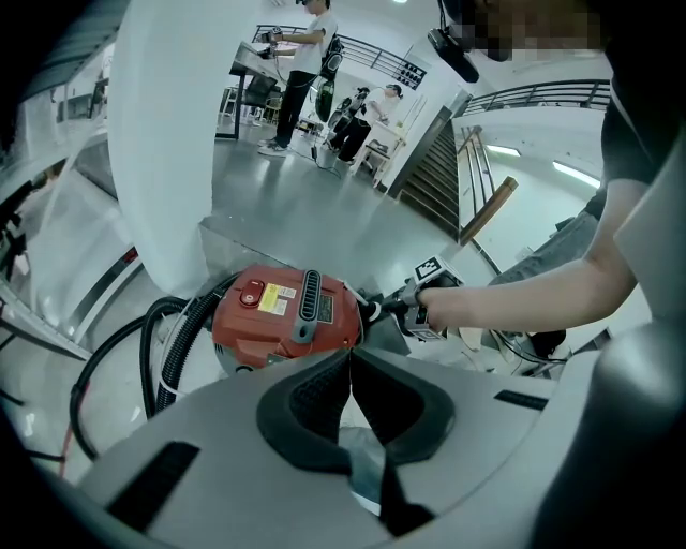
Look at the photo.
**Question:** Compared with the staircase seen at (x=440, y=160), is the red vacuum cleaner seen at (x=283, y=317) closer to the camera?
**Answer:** Yes

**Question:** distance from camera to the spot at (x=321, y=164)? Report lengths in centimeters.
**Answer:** Approx. 163.7 centimeters

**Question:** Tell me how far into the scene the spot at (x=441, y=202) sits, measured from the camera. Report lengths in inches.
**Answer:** Approx. 87.2 inches

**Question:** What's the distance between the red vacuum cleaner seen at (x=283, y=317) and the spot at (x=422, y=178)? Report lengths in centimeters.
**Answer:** Approx. 279.2 centimeters

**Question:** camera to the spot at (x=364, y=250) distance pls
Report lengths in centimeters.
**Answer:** Approx. 82.5 centimeters

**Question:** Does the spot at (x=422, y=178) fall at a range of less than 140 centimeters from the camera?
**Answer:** No

